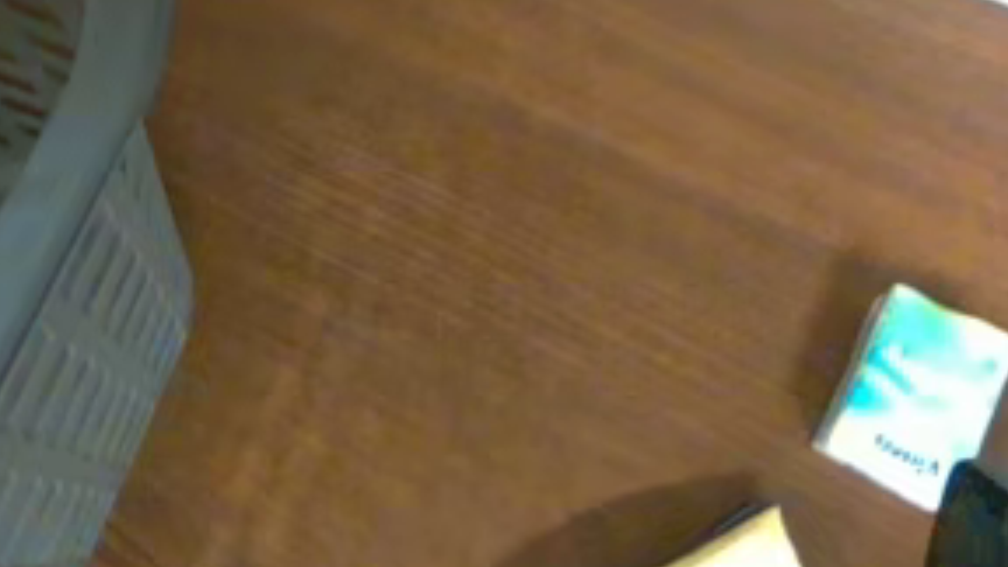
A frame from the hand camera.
- the small teal packet aperture needed: 55 millimetres
